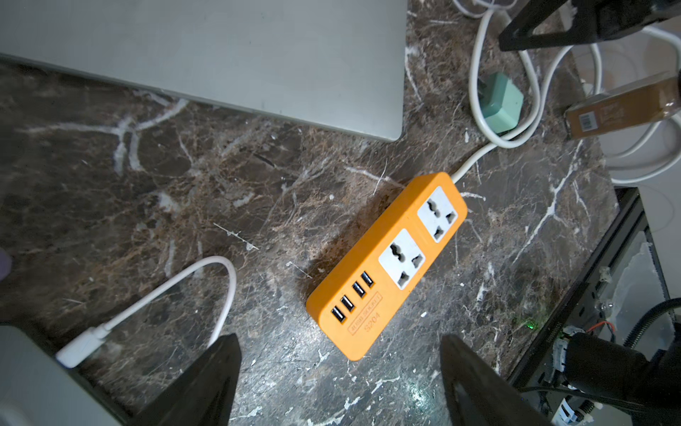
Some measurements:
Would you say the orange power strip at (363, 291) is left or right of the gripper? right
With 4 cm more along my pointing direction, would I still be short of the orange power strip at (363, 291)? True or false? true
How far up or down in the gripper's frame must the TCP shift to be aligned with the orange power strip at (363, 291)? down by 3.9 cm
